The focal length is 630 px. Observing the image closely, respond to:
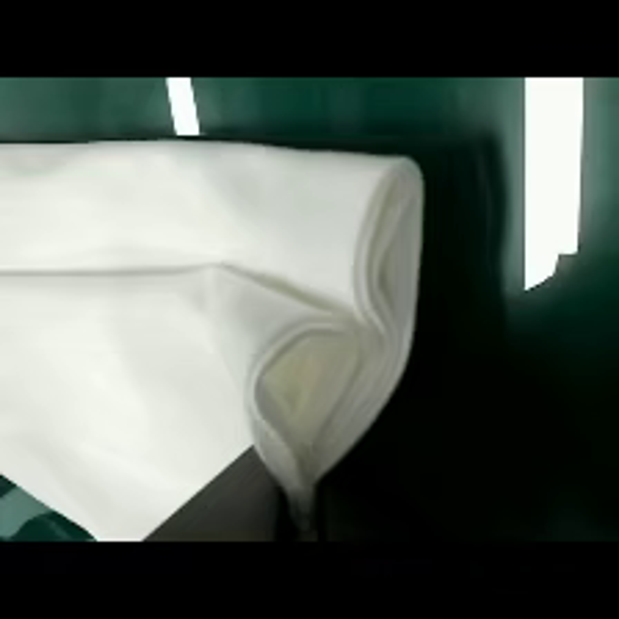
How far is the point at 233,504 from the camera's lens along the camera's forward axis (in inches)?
4.55

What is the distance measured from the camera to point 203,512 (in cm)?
11.2

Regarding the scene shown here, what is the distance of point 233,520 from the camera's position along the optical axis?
109 millimetres
